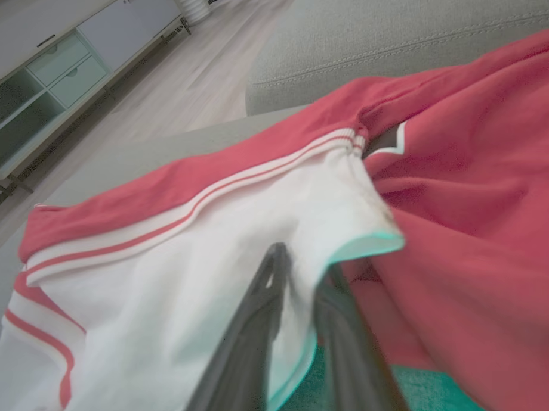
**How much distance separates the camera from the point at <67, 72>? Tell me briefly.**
It's roughly 1.935 m from the lens.

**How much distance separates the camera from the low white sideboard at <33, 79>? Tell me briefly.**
It's roughly 1.807 m from the lens.

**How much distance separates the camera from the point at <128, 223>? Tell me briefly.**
It's roughly 0.151 m from the lens.

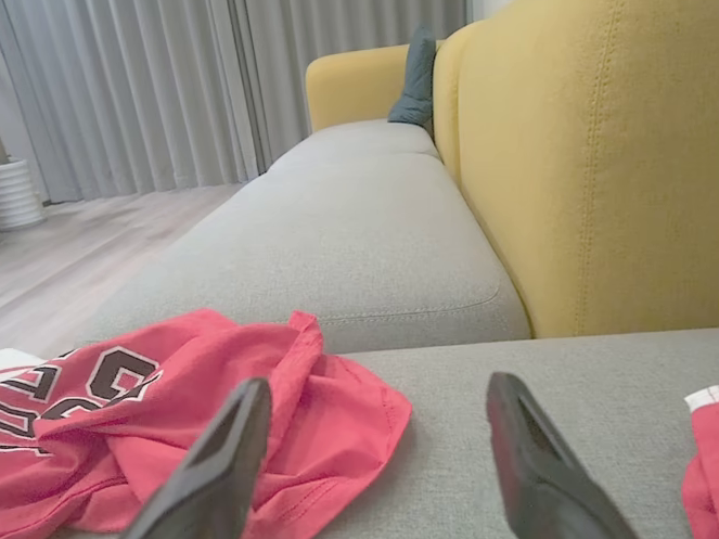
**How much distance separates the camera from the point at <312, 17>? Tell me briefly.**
It's roughly 3.566 m from the lens.

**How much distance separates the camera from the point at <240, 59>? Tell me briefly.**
It's roughly 3.614 m from the lens.

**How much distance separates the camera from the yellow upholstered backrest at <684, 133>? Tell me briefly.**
It's roughly 0.456 m from the lens.

